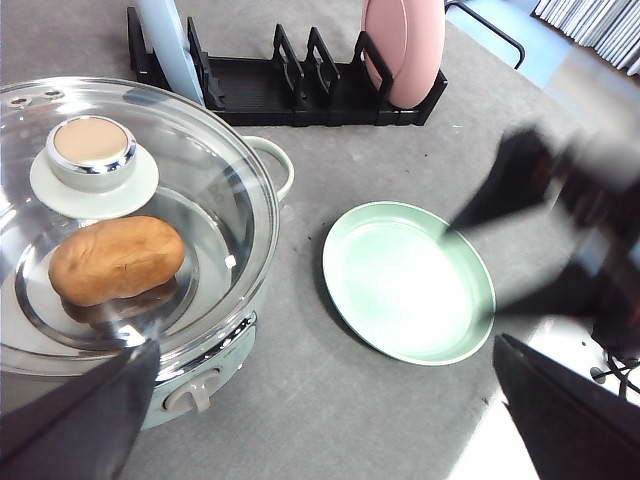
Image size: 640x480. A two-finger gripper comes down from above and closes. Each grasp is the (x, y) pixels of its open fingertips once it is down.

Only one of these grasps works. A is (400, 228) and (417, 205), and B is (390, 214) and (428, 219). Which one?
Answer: A

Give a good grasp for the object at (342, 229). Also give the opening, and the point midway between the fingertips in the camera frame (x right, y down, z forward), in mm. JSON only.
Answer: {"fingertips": [[314, 225], [364, 235]], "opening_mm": 62, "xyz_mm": [8, -10, 528]}

